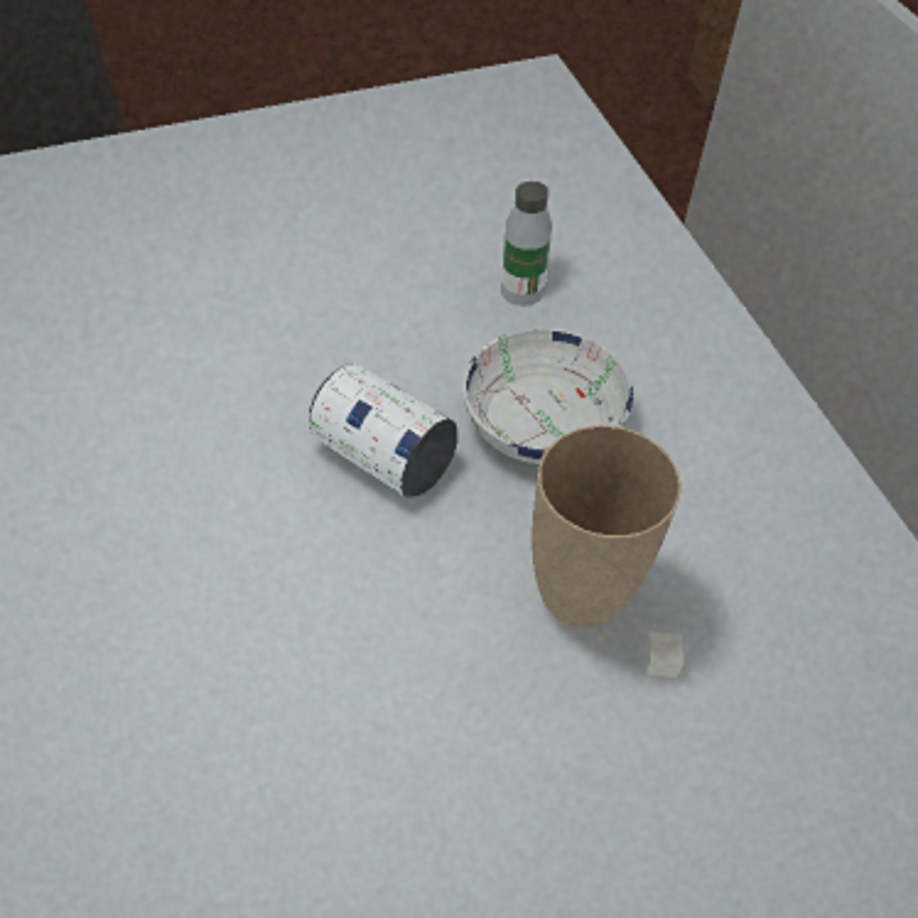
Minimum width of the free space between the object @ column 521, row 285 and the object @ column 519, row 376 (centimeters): 8
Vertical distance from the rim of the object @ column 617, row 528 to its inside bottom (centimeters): 14
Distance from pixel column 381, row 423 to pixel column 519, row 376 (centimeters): 17
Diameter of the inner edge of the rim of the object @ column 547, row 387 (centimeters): 14
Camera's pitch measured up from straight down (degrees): 39
